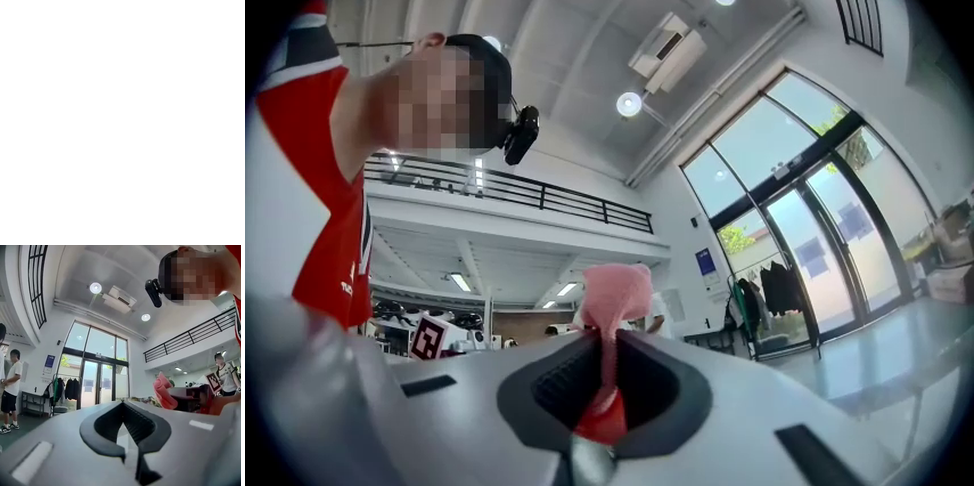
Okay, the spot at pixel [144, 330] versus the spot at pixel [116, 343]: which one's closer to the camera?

The nearer one is the spot at pixel [116, 343].

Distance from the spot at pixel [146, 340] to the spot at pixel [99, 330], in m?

Roughly 3.22 m.

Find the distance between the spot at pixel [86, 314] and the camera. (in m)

3.11 m or so.

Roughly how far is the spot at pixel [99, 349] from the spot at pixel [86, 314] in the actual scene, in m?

The distance is about 1.89 m.

